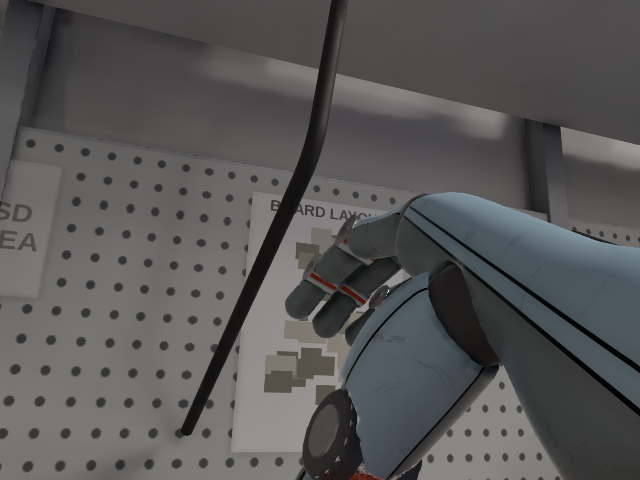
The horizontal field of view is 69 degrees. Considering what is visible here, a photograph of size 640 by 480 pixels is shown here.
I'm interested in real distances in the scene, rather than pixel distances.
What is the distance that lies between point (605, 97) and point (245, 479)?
674mm

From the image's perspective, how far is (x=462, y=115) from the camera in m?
0.740

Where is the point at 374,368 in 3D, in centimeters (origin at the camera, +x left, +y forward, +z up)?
(-1.3, 10.8, -3.0)

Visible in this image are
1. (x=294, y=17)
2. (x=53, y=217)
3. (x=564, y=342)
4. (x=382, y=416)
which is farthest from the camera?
(x=294, y=17)

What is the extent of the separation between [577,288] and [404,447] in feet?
0.190

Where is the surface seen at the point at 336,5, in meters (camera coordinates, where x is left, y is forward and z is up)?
(-0.011, 0.318, 0.159)

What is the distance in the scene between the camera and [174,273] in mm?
513

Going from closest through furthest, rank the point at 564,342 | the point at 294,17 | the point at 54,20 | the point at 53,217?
the point at 564,342 < the point at 53,217 < the point at 294,17 < the point at 54,20

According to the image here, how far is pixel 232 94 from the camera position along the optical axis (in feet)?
2.047

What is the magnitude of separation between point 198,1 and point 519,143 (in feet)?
1.752

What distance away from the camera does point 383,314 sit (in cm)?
11.2

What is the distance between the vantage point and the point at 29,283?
1.529ft

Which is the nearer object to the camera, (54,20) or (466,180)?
(54,20)

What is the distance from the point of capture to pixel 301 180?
0.297 metres

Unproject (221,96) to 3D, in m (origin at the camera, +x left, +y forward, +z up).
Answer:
(0.130, 0.618, 0.190)

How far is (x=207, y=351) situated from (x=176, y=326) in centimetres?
4.3

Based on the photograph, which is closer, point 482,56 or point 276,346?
point 276,346

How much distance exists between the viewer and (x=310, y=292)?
23.5 centimetres

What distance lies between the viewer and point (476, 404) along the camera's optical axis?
1.944 feet

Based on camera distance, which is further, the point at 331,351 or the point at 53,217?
the point at 331,351

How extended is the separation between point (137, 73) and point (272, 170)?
0.695 ft

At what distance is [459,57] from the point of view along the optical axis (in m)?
0.582

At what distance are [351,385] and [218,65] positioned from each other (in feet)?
1.961
